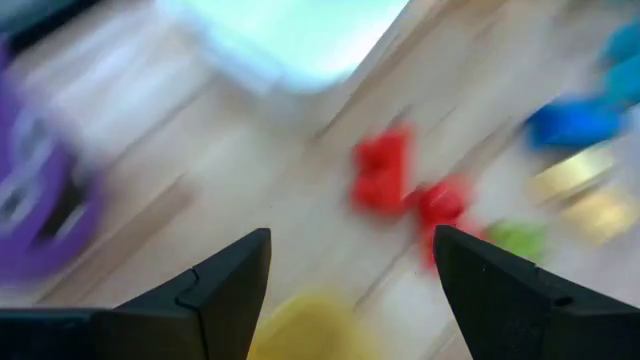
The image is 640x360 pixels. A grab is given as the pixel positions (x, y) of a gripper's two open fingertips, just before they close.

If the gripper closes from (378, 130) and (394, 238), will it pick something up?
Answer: Yes

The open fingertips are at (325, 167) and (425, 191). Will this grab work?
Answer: No

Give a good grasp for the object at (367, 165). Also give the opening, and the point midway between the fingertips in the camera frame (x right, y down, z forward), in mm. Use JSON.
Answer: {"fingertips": [[372, 134], [388, 234]], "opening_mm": 83, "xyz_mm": [44, -1, 253]}

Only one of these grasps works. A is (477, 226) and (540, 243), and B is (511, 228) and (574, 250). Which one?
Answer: A

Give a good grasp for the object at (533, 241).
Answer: [[505, 269], [510, 217]]

